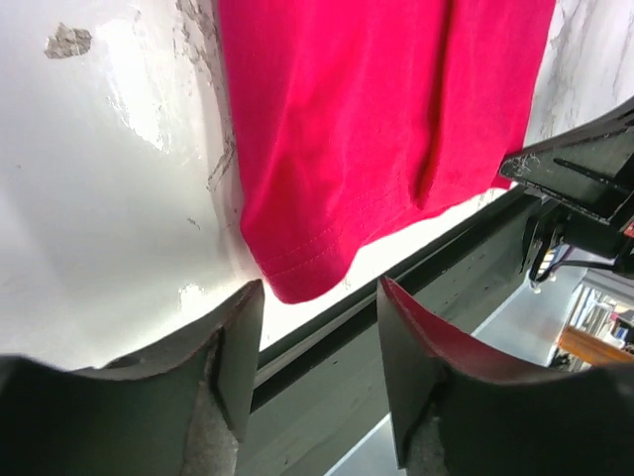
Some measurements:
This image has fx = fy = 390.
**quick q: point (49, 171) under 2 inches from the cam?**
No

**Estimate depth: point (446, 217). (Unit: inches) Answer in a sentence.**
The camera is separated from point (446, 217) by 10.5 inches.

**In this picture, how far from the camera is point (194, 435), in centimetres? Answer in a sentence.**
The estimated depth of point (194, 435) from the camera is 6.9 centimetres.

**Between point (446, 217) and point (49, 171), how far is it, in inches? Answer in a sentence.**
As the crow flies, point (49, 171) to point (446, 217) is 9.0 inches.

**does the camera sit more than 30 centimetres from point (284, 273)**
No

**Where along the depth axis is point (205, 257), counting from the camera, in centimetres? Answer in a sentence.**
Point (205, 257) lies at roughly 14.6 centimetres from the camera.

